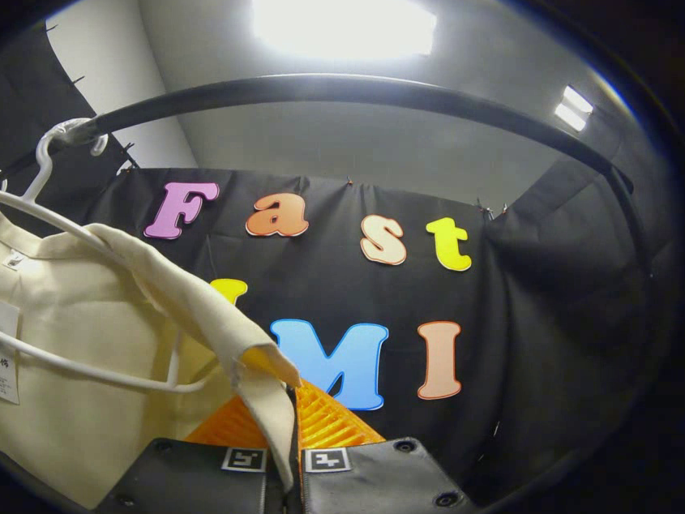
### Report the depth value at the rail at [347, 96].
0.11 m.

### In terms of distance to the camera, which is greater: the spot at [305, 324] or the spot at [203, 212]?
The spot at [203, 212].

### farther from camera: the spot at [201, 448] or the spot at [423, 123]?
The spot at [423, 123].

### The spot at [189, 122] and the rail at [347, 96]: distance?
2.50 m.

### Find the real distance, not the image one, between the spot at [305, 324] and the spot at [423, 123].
1.91 m.

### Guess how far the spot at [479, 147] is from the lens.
1.83 m.

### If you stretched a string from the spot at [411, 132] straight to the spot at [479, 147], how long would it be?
0.63 m.

